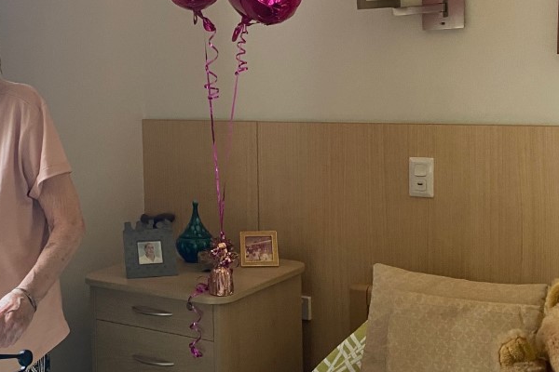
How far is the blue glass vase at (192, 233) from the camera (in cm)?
277.5
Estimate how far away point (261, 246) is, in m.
2.717
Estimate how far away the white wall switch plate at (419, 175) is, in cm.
256.8
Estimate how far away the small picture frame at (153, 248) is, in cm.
262.1
